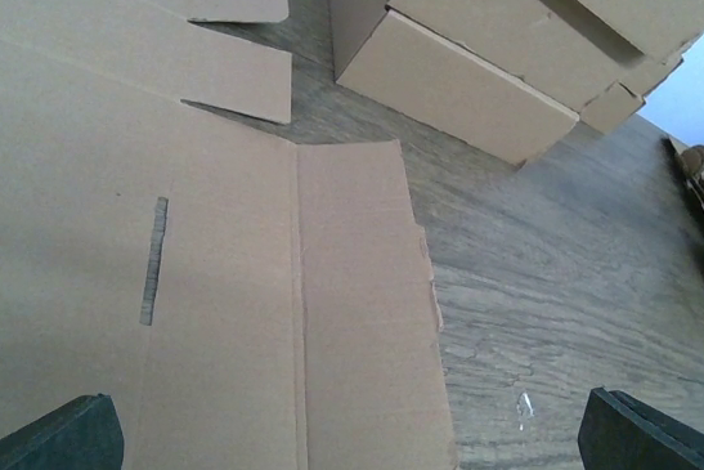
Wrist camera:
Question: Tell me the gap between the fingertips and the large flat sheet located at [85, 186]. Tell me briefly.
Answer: That's about 16.1 centimetres.

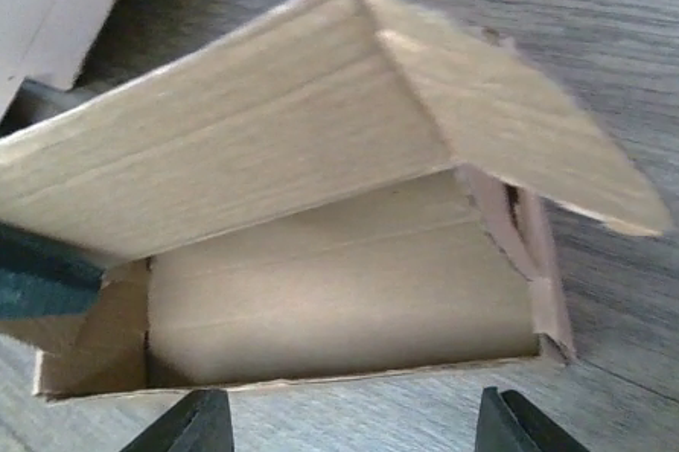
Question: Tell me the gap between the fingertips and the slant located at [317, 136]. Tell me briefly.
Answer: That's about 4.7 centimetres.

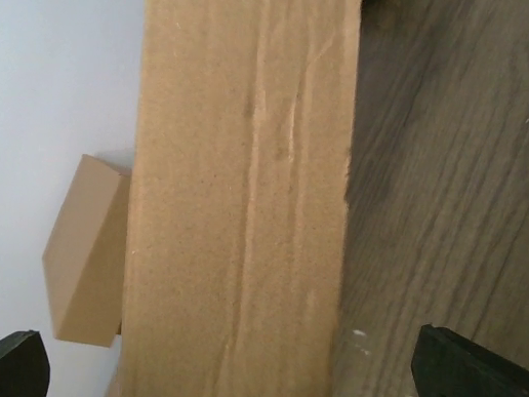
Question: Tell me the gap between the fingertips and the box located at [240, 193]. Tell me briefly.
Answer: That's about 3.8 centimetres.

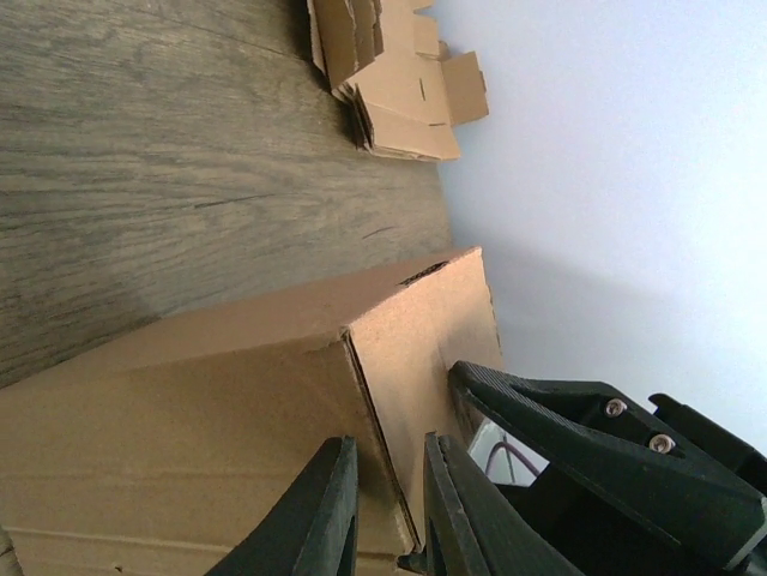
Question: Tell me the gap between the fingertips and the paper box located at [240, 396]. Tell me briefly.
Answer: That's about 4.1 centimetres.

